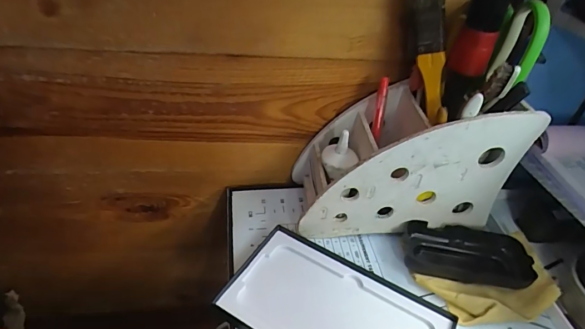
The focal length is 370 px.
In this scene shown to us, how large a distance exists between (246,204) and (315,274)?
103 mm

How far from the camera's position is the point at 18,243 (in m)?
0.420

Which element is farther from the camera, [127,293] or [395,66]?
[127,293]

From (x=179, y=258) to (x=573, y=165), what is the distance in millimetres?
427

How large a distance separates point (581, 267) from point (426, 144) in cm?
17.4

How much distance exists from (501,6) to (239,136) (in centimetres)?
24.0

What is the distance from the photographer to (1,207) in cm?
38.8

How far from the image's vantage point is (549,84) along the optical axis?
0.366 metres

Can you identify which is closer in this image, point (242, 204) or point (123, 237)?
point (242, 204)

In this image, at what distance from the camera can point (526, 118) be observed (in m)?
0.285

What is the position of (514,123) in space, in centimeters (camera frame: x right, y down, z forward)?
(17.2, -3.2, 28.8)

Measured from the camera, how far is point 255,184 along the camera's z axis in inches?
16.11

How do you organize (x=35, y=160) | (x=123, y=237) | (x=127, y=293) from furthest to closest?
1. (x=127, y=293)
2. (x=123, y=237)
3. (x=35, y=160)

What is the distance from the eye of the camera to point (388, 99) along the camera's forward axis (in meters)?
0.348

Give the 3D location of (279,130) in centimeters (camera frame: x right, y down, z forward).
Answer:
(-1.3, -3.3, 36.6)

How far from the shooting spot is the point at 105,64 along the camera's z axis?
299mm

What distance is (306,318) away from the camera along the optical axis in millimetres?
300

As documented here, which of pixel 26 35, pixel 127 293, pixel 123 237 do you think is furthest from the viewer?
pixel 127 293

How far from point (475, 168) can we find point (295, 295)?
0.188 metres

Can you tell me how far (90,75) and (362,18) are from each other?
0.745 feet

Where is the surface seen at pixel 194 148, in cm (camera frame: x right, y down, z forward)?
(-9.6, -1.6, 36.6)

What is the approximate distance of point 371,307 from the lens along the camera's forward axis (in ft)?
1.001

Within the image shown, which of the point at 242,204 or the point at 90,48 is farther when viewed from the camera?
the point at 242,204
